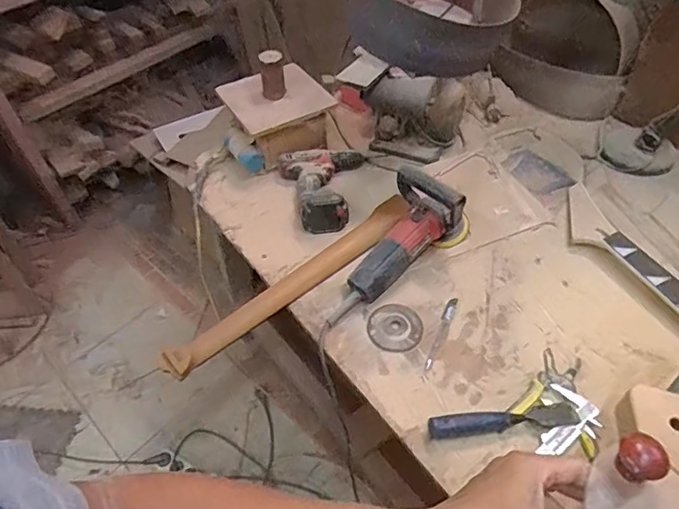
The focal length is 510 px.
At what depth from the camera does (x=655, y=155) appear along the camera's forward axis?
1.052 m

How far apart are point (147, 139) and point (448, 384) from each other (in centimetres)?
147.3

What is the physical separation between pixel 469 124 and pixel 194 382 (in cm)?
105.9

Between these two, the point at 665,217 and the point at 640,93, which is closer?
the point at 665,217

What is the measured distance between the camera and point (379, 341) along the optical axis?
81.9 cm

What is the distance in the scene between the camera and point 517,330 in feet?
2.713

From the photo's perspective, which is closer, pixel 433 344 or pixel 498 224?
pixel 433 344

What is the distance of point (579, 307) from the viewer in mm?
841

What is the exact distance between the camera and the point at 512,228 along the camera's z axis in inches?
37.98

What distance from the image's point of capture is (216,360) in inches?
60.60

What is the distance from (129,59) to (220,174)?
3.640ft

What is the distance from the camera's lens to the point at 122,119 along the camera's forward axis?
1.835 meters

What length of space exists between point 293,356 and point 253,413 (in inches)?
8.03

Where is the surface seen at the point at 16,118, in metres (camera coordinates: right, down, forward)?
(-1.077, -0.455, 1.659)

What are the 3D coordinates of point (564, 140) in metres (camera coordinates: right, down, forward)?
(0.499, -0.253, 1.127)

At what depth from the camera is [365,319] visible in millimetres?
841

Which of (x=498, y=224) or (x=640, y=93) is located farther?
(x=640, y=93)

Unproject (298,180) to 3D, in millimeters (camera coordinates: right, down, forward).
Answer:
(-84, -150, 1020)

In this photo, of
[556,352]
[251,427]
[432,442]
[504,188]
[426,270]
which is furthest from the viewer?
[251,427]

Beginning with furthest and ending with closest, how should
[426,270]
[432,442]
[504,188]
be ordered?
[504,188]
[426,270]
[432,442]

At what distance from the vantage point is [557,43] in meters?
1.152

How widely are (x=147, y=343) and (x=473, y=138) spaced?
1162 millimetres

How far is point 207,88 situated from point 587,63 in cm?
153.3
